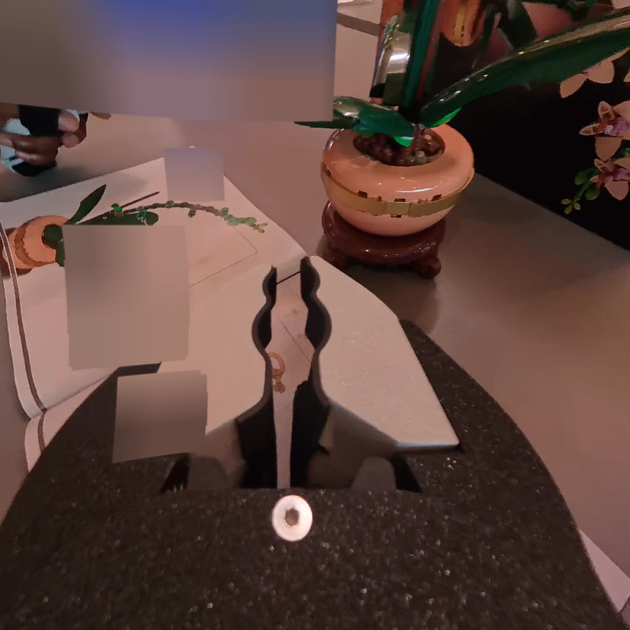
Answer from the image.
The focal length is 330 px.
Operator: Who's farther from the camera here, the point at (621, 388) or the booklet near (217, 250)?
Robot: The booklet near (217, 250) is farther.
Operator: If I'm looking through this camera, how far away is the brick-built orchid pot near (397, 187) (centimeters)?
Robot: Looks like 16cm.
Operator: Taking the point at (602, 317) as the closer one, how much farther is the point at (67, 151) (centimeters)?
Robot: 10cm, approximately.
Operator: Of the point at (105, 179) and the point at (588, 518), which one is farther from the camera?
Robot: Farther: the point at (105, 179)
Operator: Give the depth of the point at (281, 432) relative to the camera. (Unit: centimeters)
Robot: 16cm from the camera.
